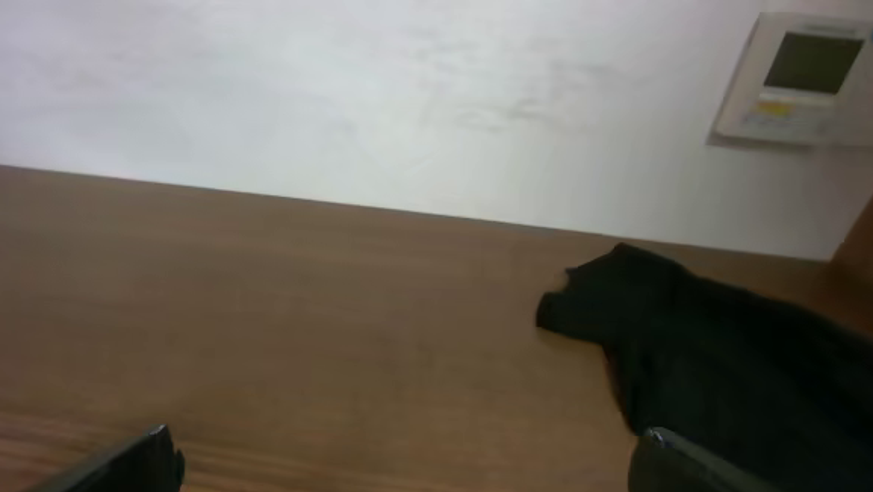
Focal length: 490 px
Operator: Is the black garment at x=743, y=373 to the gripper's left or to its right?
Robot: right
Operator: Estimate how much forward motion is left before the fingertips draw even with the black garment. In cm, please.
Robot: 23.9
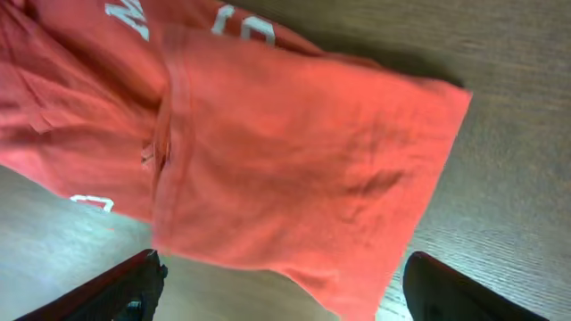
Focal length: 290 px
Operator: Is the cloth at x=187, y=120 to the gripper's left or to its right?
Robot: left
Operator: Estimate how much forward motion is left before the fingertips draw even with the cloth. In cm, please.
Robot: 14.0
